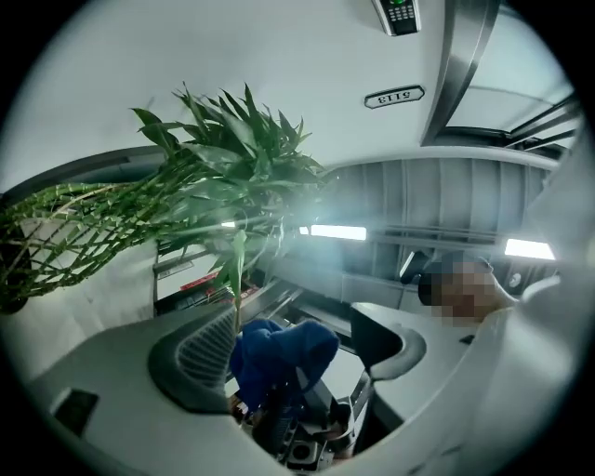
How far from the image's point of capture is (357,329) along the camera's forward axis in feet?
0.30

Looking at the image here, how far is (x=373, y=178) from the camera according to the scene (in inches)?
70.77

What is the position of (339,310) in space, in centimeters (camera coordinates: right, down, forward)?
(90.0, 152.7, 258.8)

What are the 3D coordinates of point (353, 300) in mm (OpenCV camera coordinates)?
(1001, 1116, 2189)

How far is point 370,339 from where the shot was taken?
76 mm

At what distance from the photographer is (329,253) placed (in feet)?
8.57

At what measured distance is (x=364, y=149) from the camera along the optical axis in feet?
3.69

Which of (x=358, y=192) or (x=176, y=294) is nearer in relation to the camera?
(x=358, y=192)

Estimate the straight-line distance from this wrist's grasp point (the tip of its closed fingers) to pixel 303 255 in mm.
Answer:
2961

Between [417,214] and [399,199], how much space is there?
32.6cm

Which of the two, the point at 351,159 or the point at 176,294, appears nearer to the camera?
the point at 351,159

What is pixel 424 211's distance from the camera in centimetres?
145.9

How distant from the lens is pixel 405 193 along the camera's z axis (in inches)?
61.55

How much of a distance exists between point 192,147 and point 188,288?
17.244 ft

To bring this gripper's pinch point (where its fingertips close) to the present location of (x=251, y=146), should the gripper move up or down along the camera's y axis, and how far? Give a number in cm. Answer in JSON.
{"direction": "up", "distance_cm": 25.4}

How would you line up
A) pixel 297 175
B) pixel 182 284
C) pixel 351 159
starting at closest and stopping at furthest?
1. pixel 297 175
2. pixel 351 159
3. pixel 182 284

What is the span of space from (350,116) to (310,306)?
10.084 ft

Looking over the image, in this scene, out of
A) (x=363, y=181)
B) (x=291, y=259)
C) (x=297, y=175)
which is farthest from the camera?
(x=291, y=259)

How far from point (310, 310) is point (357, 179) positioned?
8.505ft

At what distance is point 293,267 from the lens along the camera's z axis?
2.95 m

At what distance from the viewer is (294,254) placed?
3205mm

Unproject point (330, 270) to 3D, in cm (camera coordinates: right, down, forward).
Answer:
(61.8, 60.3, 240.1)

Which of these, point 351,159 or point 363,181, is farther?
point 363,181

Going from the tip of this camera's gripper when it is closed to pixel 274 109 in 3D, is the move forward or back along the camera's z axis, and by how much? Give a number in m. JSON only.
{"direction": "forward", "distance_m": 0.356}

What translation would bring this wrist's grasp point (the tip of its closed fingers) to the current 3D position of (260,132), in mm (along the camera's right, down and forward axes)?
(-102, -336, 216)

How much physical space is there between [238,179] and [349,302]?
2604mm

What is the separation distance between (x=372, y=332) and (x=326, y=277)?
2517 mm
